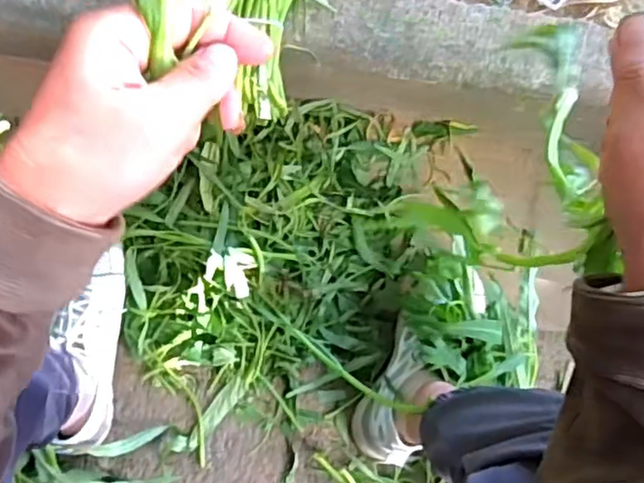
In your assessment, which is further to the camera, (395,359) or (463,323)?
(395,359)

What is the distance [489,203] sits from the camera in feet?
1.906

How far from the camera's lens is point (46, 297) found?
0.784 ft

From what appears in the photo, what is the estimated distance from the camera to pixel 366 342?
2.656 feet

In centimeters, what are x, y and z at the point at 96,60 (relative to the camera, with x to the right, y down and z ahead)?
(-8.2, -6.6, 23.7)

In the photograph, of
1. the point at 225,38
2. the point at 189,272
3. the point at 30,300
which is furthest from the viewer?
the point at 189,272

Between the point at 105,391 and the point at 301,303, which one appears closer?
the point at 105,391

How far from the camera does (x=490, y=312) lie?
0.709 metres

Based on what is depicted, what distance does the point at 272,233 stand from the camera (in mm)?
763

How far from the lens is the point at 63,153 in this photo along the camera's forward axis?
0.730 ft

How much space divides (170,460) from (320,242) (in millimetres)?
309

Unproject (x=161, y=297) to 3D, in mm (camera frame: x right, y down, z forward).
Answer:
(-189, 66, 762)

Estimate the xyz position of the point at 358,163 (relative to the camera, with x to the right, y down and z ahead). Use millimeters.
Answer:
(44, -97, 822)

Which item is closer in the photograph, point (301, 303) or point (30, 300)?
point (30, 300)

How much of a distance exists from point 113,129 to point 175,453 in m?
0.606

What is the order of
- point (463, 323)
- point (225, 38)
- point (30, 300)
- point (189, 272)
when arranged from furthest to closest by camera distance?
point (189, 272)
point (463, 323)
point (225, 38)
point (30, 300)

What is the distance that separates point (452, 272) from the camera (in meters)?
0.707

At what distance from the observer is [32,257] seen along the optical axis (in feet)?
0.732

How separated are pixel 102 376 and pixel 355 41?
44.2 centimetres

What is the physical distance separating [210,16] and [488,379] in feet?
1.723

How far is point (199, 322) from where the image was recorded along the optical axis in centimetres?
75.3

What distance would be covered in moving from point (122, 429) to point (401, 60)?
20.48 inches

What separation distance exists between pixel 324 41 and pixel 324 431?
1.474 ft
